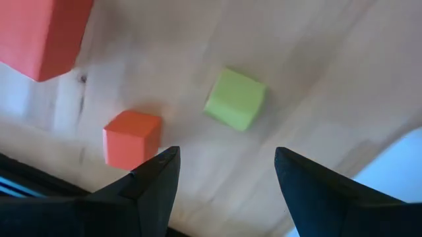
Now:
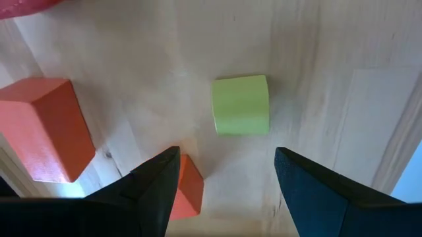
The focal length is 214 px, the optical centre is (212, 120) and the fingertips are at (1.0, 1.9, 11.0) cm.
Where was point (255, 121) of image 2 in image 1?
[240, 116]
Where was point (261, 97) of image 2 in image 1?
[253, 102]
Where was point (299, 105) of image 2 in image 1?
[275, 122]
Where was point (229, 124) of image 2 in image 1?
[219, 108]
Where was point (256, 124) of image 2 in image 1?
[239, 119]
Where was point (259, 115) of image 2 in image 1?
[245, 113]
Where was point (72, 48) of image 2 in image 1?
out of view
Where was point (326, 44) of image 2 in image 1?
[320, 87]
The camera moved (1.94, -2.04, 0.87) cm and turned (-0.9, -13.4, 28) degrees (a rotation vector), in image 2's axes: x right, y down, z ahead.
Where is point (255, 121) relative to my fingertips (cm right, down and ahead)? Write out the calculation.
Match in image 1: (240, 116)
Lens distortion: small
Corrected for the turn = (240, 116) rotated by (0.9, 13.4, -28) degrees = (285, 86)
Shift in y = 86 - 121 = -35 px
Pixels from centre = 86 - 120 = -34 px
Depth = (focal length × move down - pixels from centre × move ahead) / shift = (214 × (-2.04) - (-34) × 0.87) / (-35) = (-436.56 - (-29.58)) / (-35) = -406.98 / (-35) = 11.6 cm
Right of the camera = (x - centre x) × depth / focal length = (255 - 212) × 11.6 / 214 = 2.3 cm
Down from the camera = (y - centre y) × depth / focal length = (121 - 120) × 11.6 / 214 = 0.1 cm
Offset = (right, down, depth) - fingertips = (2.3, 0.1, 11.6) - (1.0, 1.9, 11.0) = (1.3, -1.8, 0.6) cm
Between the fingers? maybe
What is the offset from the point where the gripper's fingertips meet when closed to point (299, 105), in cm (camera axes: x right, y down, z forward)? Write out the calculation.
Match in image 1: (275, 122)
Lens distortion: small
Corrected for the turn = (275, 122) rotated by (0.9, 13.4, -28) degrees = (324, 73)
Shift in y = 73 - 105 = -32 px
Pixels from centre = 73 - 120 = -47 px
Depth = (focal length × move down - pixels from centre × move ahead) / shift = (214 × (-2.04) - (-47) × 0.87) / (-32) = (-436.56 - (-40.89)) / (-32) = -395.67 / (-32) = 12.4 cm
Right of the camera = (x - centre x) × depth / focal length = (299 - 212) × 12.4 / 214 = 5.0 cm
Down from the camera = (y - centre y) × depth / focal length = (105 - 120) × 12.4 / 214 = -0.9 cm
Offset = (right, down, depth) - fingertips = (5.0, -0.9, 12.4) - (1.0, 1.9, 11.0) = (4.0, -2.8, 1.4) cm
Between the fingers? no
